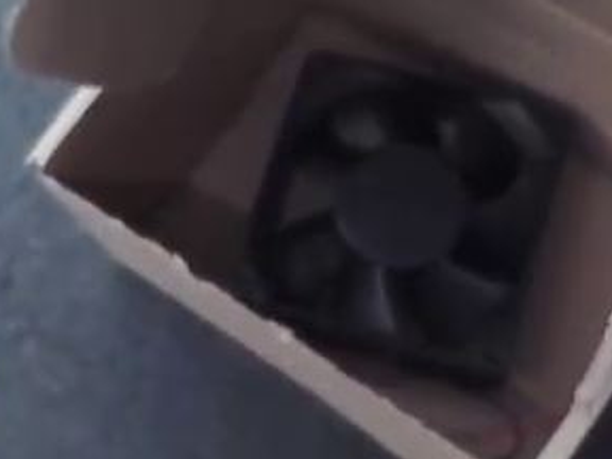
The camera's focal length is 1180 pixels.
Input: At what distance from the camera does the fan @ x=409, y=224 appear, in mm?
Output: 367mm
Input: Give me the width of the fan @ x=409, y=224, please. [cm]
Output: 9.1cm
